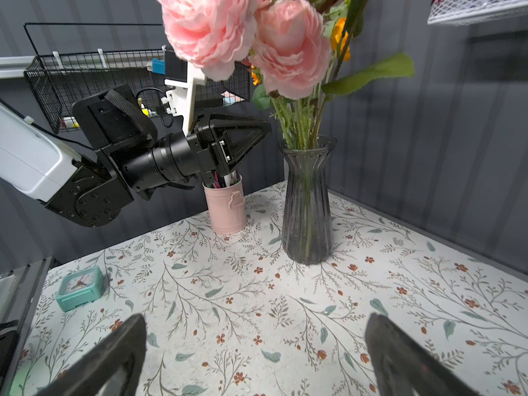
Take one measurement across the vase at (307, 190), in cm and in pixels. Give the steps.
Physical size ≈ 20.3 cm
Opposite edges: (307, 149), (307, 264)
Apparent size = 264 - 149 = 115 px
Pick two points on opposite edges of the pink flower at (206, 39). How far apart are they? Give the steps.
Physical size ≈ 6.4 cm
Opposite edges: (168, 39), (252, 39)
Apparent size = 252 - 168 = 84 px
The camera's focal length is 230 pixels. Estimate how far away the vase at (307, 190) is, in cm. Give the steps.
Distance = focal length * physical size / apparent size = 230 * 20.3 / 115 = 40.6 cm
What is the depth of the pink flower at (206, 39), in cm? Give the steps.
Distance = focal length * physical size / apparent size = 230 * 6.4 / 84 = 17.5 cm
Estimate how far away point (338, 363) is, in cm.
29.0
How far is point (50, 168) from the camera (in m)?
0.237
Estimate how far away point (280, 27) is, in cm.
19.0
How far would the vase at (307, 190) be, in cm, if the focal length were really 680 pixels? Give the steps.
Distance = focal length * physical size / apparent size = 680 * 20.3 / 115 = 120.0 cm
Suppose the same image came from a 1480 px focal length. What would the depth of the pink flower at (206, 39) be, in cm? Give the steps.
Distance = focal length * physical size / apparent size = 1480 * 6.4 / 84 = 112.8 cm
